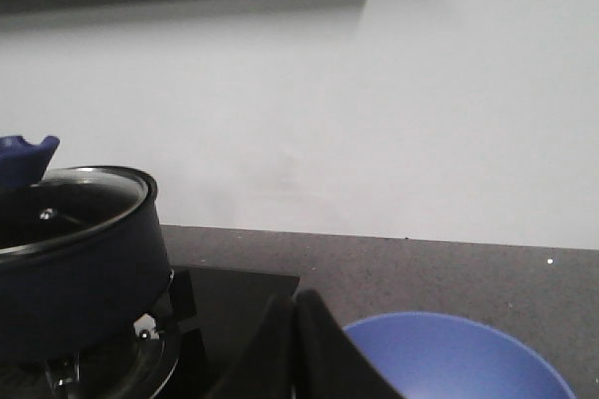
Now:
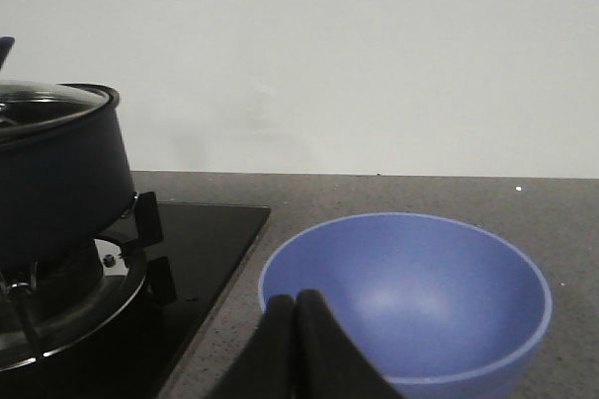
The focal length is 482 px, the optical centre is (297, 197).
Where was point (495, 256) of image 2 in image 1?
[530, 369]
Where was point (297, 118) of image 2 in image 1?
[326, 181]
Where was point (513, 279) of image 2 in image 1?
[548, 397]
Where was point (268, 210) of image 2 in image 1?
[297, 279]
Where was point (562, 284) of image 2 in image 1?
[597, 381]
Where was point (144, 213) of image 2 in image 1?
[179, 291]
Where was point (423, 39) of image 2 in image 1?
[453, 111]
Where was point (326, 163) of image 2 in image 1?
[354, 225]
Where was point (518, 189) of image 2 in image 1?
[549, 262]
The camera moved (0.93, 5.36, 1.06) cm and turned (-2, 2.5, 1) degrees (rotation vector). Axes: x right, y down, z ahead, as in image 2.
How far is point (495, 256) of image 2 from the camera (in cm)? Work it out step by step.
Match in image 1: (530, 369)
Lens distortion: small
Without the rotation = (530, 369) rotated by (2, -2.5, -1) degrees = (505, 343)
Shift in y = 343 - 256 = 87 px
Pixels from centre = 343 - 197 = 146 px
Depth = (focal length * move down - pixels from centre * move ahead) / shift = (482 * 5.36 - 146 * 1.06) / 87 = (2583.52 - 154.76) / 87 = 2428.76 / 87 = 27.9 cm
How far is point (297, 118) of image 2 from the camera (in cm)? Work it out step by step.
Match in image 1: (326, 181)
Lens distortion: small
Without the rotation = (326, 181) rotated by (2, -2.5, -1) degrees = (305, 164)
Shift in y = 164 - 118 = 46 px
Pixels from centre = 164 - 197 = -33 px
Depth = (focal length * move down - pixels from centre * move ahead) / shift = (482 * 5.36 - (-33) * 1.06) / 46 = (2583.52 - (-34.98)) / 46 = 2618.5 / 46 = 56.9 cm
